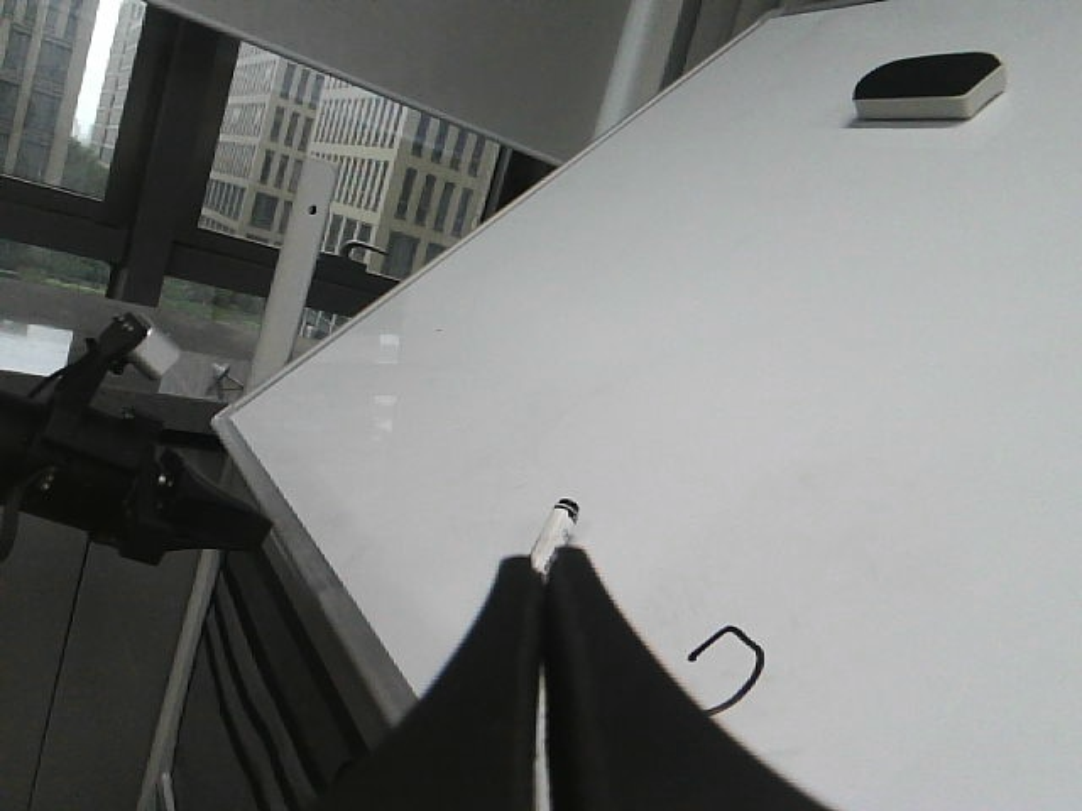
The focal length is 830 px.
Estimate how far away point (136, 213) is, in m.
1.722
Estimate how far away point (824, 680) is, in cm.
34.9
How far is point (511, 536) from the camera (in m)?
0.513
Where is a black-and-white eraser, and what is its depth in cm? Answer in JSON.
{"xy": [928, 87], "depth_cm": 66.5}
